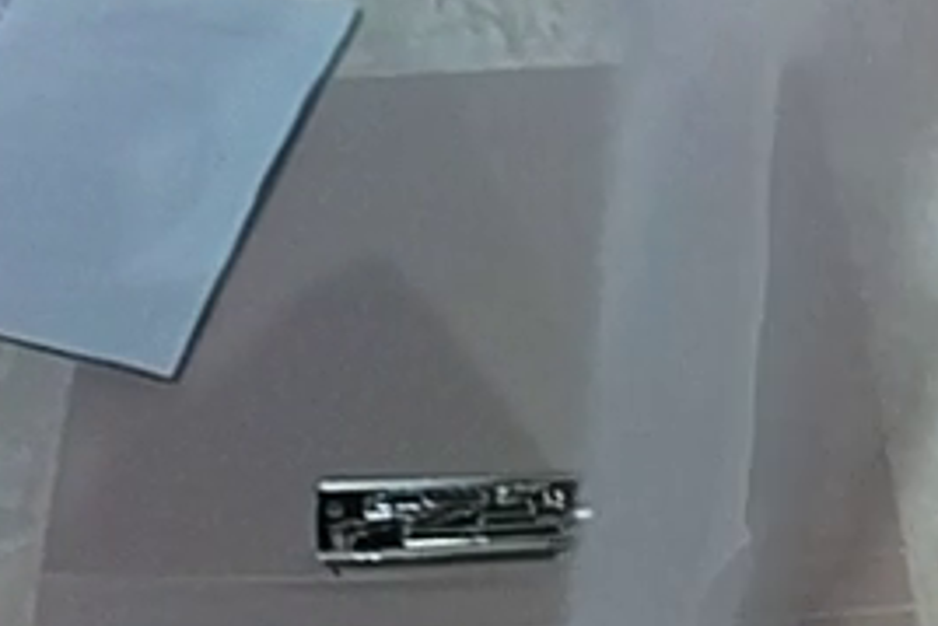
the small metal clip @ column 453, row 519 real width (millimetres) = 30
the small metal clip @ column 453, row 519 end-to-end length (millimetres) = 94
